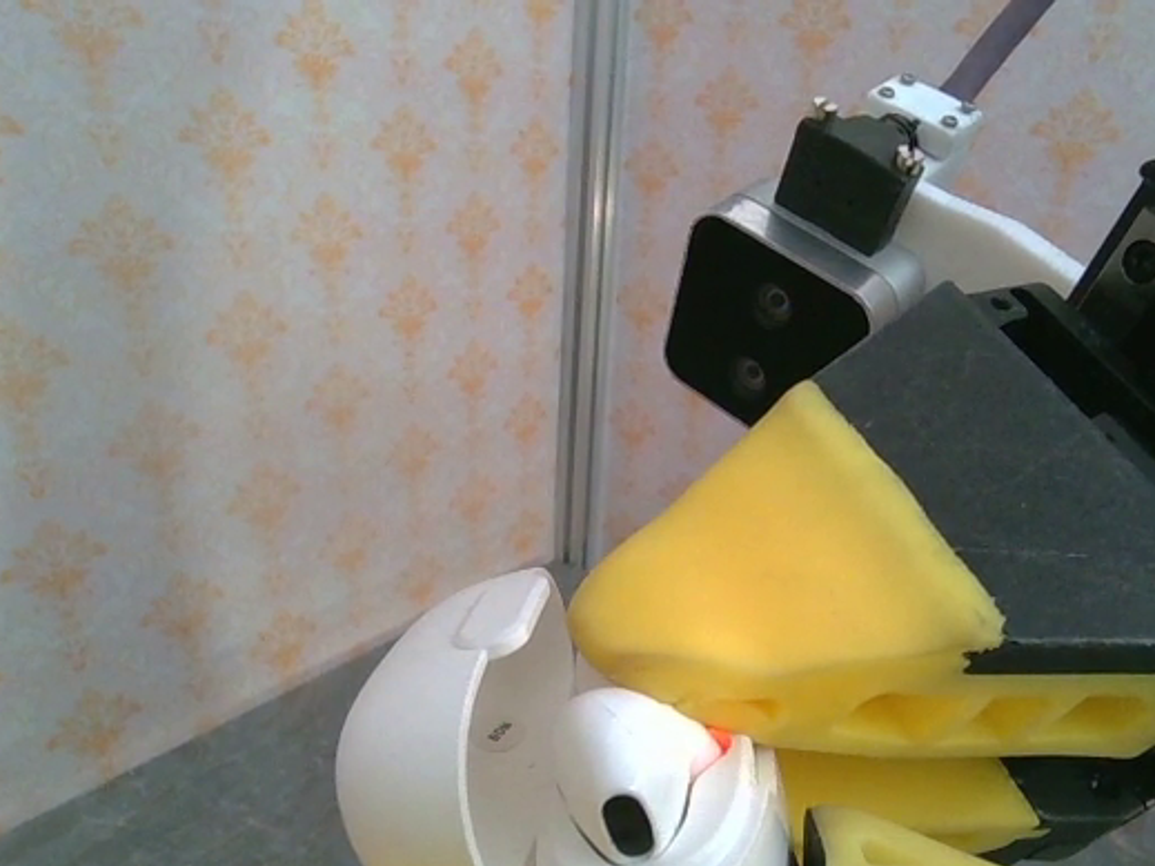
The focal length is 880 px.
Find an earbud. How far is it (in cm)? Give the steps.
Location: (630, 755)
Opposite edges: (584, 833), (658, 702)
Span in pixels = √((658 - 584)² + (833 - 702)²) = 150 px
Actual span ≈ 1.3 cm
Distance = focal length · actual span / span in pixels = 880 · 1.3 / 150 = 7.6 cm
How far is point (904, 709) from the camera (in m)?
0.089
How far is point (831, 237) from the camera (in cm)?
16.0
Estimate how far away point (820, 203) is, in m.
0.158
